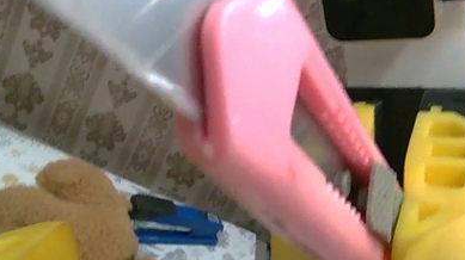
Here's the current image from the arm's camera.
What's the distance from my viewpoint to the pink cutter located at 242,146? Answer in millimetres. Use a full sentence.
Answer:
The pink cutter located at 242,146 appears at a camera distance of 48 mm.
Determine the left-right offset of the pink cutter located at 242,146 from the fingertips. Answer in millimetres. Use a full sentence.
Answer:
The lateral offset of the pink cutter located at 242,146 from the gripper fingertips is 4 mm left.
